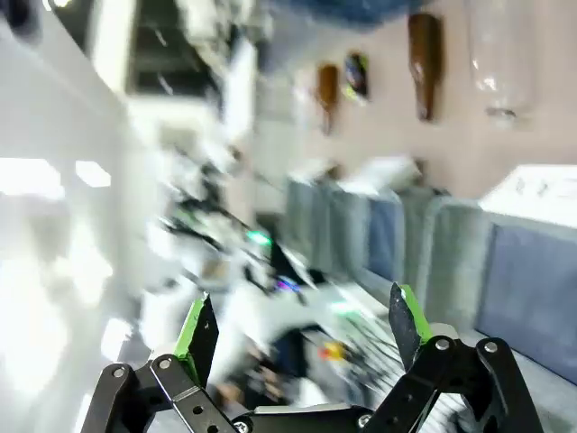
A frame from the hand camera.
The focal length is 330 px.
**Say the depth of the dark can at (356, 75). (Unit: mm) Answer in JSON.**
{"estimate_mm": 680}

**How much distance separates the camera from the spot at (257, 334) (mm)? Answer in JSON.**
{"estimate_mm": 974}

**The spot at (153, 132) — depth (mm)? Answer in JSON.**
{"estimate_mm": 5090}

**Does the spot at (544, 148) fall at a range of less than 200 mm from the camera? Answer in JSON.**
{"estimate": false}

